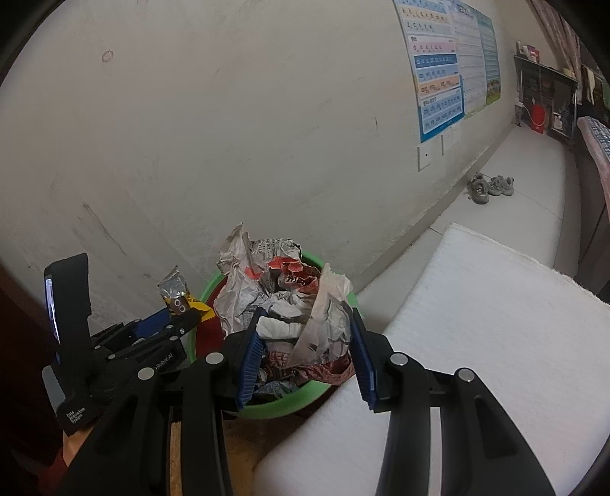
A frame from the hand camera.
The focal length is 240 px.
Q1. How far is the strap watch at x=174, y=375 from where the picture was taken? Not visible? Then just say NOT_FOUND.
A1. NOT_FOUND

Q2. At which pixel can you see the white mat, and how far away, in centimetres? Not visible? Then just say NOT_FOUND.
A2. x=477, y=343, 20.6 centimeters

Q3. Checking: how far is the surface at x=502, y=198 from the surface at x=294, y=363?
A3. 129.0 centimeters

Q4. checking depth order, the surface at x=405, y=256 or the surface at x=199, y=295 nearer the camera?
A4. the surface at x=199, y=295

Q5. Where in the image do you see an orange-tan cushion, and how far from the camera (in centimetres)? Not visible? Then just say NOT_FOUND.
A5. NOT_FOUND

